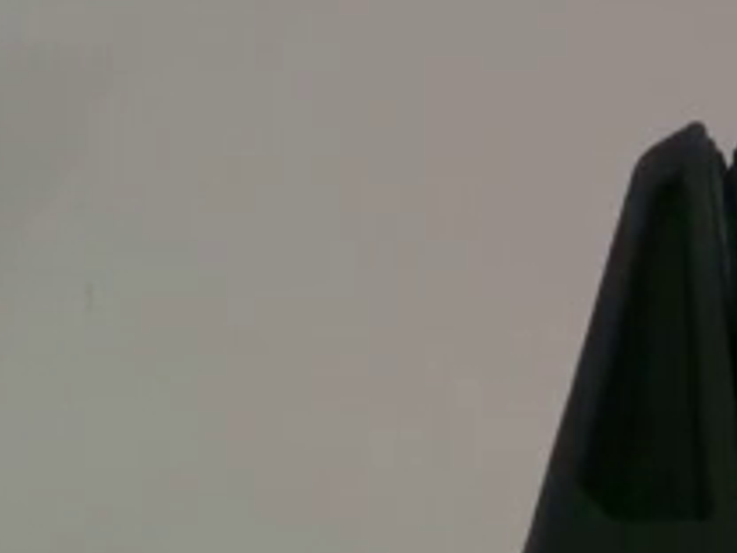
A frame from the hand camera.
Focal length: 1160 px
Q1. How far off is point <76, 505> from whoever took this picture?
A1. 15.3 inches.

Q2. Work out how far point <203, 451> is from the camera's viewpoint.
A2. 15.4 inches.

Q3. I want to know how far point <62, 437> is from the camera.
A3. 16.0 inches.

Q4. How far off is point <285, 1> from whoever took this picture?
A4. 22.4 inches.

